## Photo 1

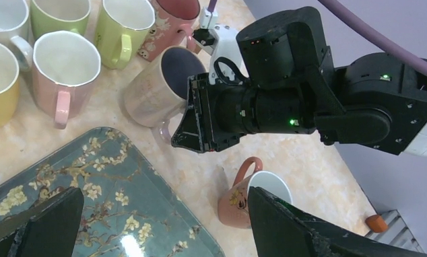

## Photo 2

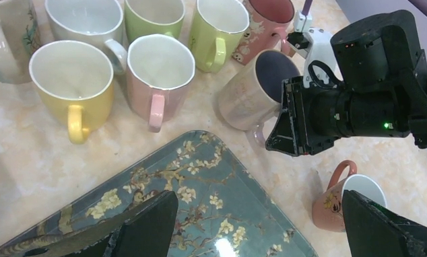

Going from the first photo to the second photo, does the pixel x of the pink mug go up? Yes.
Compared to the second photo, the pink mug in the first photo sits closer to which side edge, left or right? Left.
